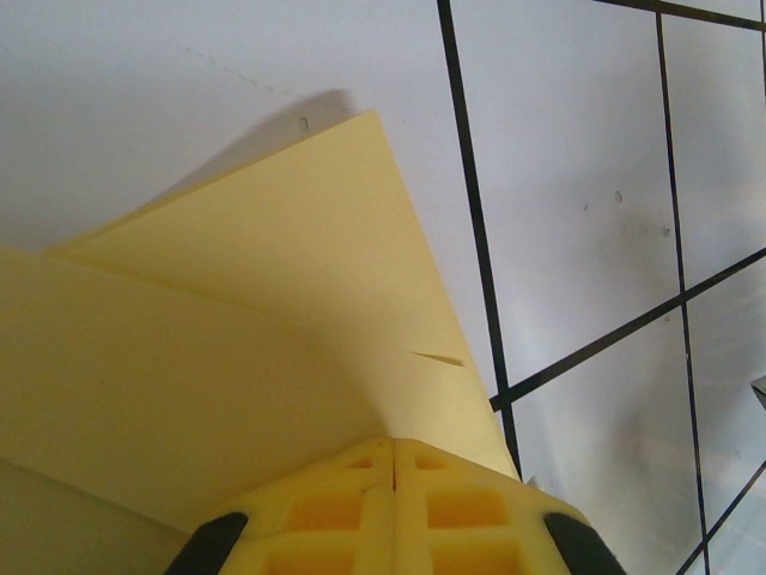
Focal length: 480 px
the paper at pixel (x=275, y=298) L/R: Left
